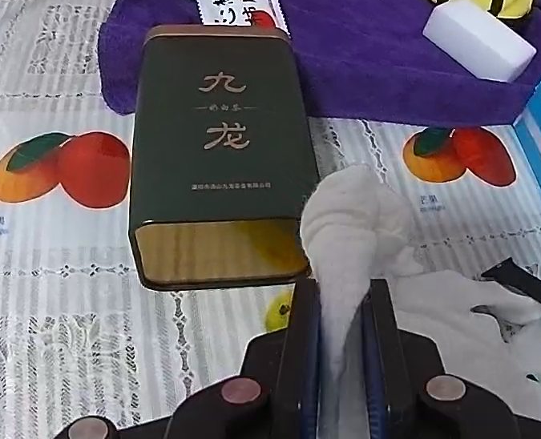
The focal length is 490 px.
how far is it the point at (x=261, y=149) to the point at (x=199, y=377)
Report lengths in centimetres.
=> ~10.3 centimetres
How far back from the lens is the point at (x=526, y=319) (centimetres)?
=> 22.5 centimetres.
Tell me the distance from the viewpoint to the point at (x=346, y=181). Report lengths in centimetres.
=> About 13.9 centimetres.
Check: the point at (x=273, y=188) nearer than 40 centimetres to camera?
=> Yes
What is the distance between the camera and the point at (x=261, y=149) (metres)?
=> The depth is 0.202 metres.
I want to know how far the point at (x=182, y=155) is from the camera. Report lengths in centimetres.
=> Estimated at 19.5 centimetres.
